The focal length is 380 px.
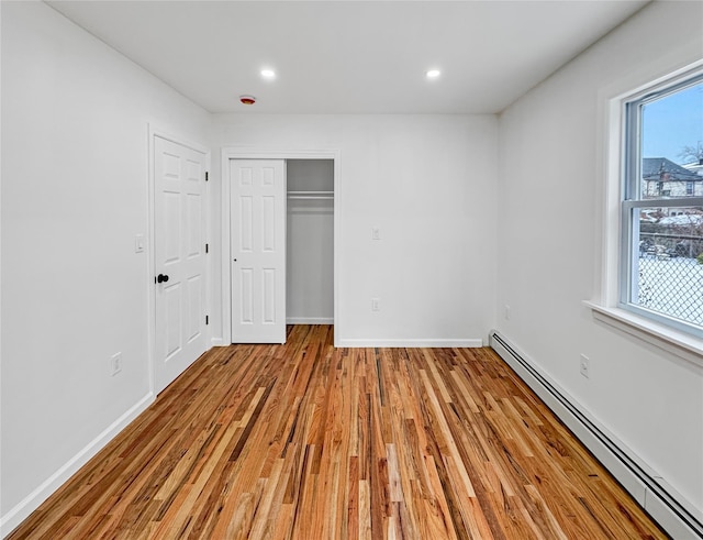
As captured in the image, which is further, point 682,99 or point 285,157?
point 285,157

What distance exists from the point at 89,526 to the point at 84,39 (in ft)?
8.38

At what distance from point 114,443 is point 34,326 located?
37.0 inches

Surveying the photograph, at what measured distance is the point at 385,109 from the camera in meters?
3.80

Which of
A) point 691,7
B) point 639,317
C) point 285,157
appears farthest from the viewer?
point 285,157

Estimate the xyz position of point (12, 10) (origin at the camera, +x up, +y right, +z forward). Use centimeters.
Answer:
(118, -154, 174)

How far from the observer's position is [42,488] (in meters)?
1.87

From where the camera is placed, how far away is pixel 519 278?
3.56 metres

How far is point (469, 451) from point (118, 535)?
1.81 meters

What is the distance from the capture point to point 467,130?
4012mm

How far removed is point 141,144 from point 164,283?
107cm

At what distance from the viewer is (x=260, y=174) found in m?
4.09

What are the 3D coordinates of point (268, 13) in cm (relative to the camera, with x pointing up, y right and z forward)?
(140, -45, 209)

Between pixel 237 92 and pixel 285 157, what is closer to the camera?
pixel 237 92

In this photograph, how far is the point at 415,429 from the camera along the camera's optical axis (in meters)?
2.49

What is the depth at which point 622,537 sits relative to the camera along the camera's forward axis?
5.36 ft

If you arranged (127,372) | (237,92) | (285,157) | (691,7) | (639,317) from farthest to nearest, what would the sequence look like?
(285,157) > (237,92) > (127,372) > (639,317) > (691,7)

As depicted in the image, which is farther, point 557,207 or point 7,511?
point 557,207

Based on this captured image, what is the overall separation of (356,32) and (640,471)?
2.79 metres

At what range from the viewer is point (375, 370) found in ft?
11.5

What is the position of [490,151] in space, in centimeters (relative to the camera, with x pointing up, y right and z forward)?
(125, 147, 404)

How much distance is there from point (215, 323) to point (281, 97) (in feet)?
7.89

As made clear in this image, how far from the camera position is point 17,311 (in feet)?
5.83
